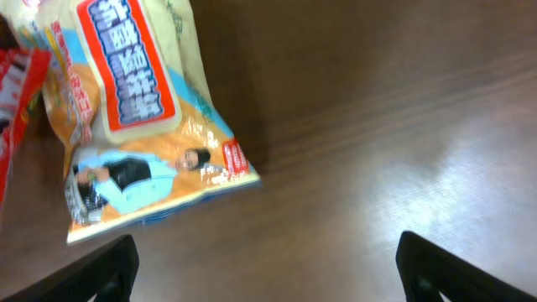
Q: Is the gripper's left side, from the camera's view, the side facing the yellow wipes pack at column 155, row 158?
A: yes
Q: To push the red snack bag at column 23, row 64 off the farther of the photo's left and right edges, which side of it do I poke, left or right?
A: left
